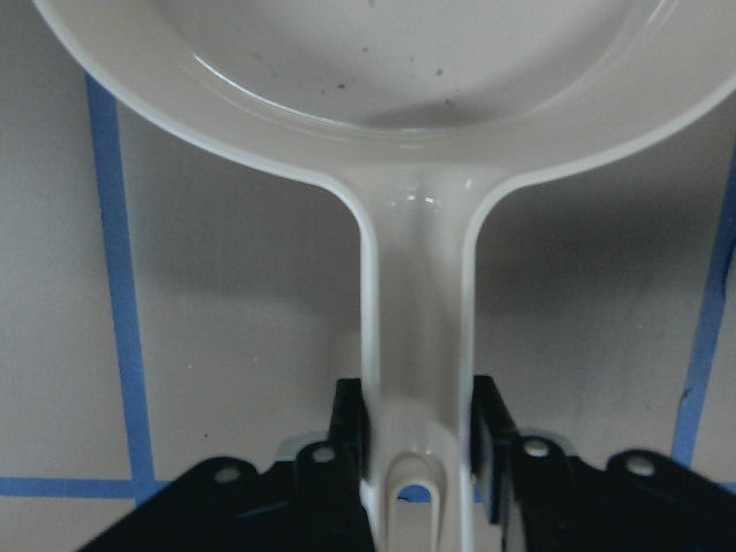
- est. distance the surface at (60, 360) to the dustpan handle @ (416, 346): 15.5 centimeters.
- est. distance the surface at (265, 259) to the surface at (342, 350): 4.8 centimeters.
- est. distance the surface at (286, 309) to the surface at (487, 46): 12.3 centimeters.
- est. distance the surface at (629, 240) to the surface at (397, 67): 11.2 centimeters.
